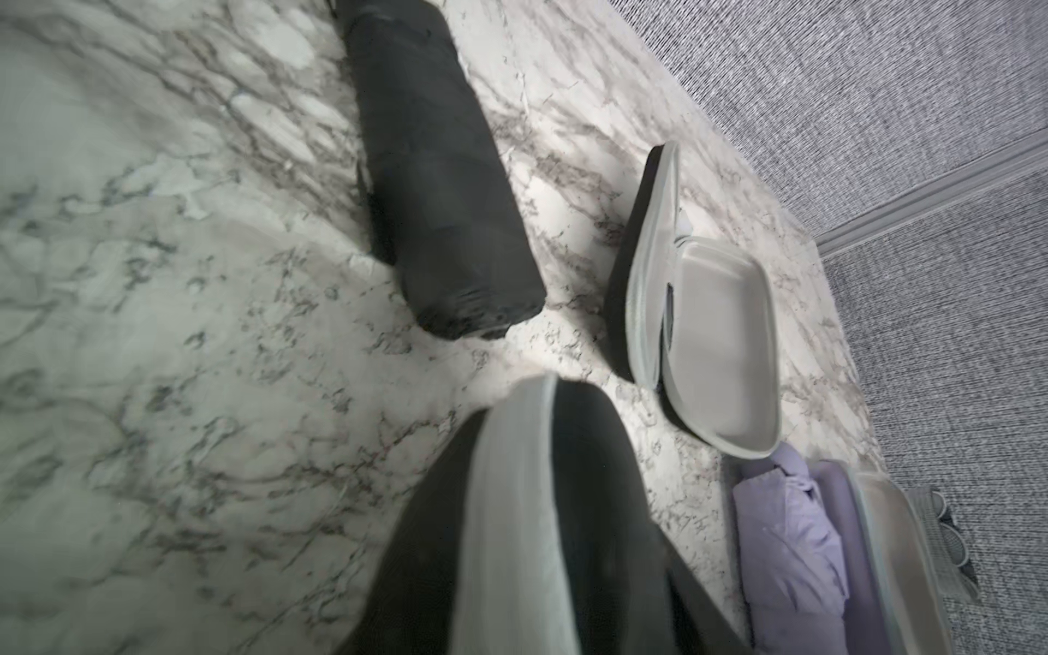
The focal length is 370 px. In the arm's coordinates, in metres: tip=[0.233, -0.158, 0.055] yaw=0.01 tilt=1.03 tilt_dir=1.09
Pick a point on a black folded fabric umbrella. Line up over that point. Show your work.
Black folded fabric umbrella: at (443, 186)
Where the gripper would land: (450, 528)
Error right in the image ≈ -0.027 m
Error up in the image ≈ 0.110 m
Image right, in the arm's axes = (cos(yaw), sin(yaw)) = (cos(0.01), sin(0.01)) = (1.000, 0.010)
Image up, in the arm's axes = (-sin(yaw), cos(yaw)) = (-0.010, 1.000)
Move = error right * image right + error up * image up = -0.027 * (1.000, 0.010) + 0.110 * (-0.010, 1.000) = (-0.028, 0.110) m
Target = tip + move = (0.233, -0.158) + (-0.028, 0.110) = (0.205, -0.048) m
Length of the move = sqrt((-0.028)^2 + 0.110^2) = 0.114 m
Lined up before the move (within 0.02 m)? 0.114 >= 0.02, so no
